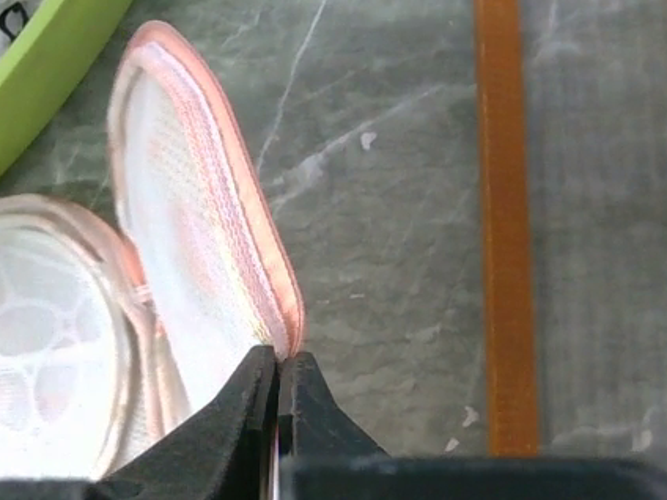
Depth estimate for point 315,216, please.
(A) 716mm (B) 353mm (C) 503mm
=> B
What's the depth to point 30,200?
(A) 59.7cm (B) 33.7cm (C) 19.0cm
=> B
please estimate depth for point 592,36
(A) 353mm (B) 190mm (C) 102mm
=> A
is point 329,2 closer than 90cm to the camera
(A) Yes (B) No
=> A
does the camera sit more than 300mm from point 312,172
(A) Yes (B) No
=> A
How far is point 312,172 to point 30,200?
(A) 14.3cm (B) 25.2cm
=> A
